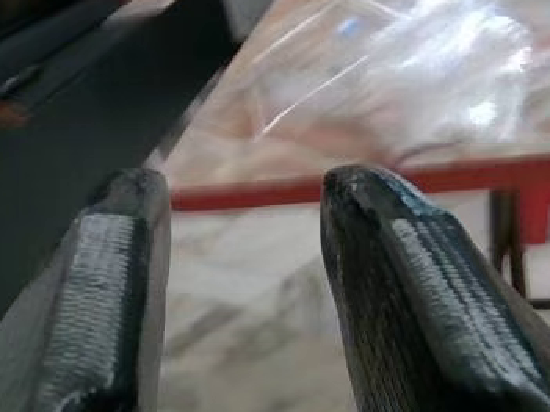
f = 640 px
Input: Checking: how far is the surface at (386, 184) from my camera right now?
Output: 86 mm
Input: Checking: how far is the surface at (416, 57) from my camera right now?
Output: 352 mm
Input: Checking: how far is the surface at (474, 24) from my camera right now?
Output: 377 mm
